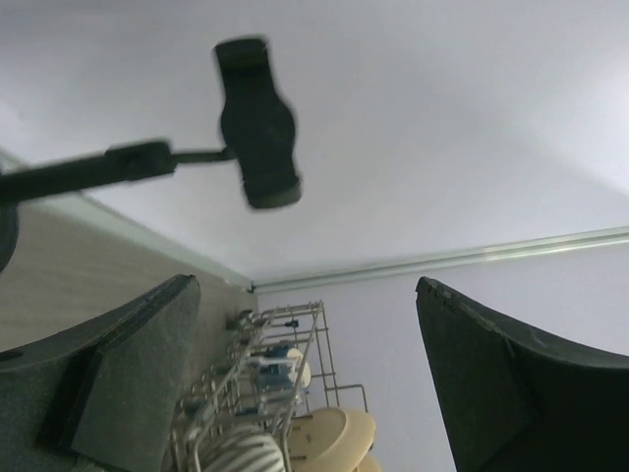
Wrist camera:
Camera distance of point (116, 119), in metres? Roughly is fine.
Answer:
Roughly 0.28 metres from the viewpoint.
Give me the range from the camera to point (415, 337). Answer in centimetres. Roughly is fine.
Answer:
It's roughly 84 centimetres from the lens.
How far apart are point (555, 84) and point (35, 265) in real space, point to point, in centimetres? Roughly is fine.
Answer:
Best guess: 42 centimetres.
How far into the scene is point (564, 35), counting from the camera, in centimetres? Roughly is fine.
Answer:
Somewhere near 25 centimetres.
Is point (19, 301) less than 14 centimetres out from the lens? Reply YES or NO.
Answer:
NO
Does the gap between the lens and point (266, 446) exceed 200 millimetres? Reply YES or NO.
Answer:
YES
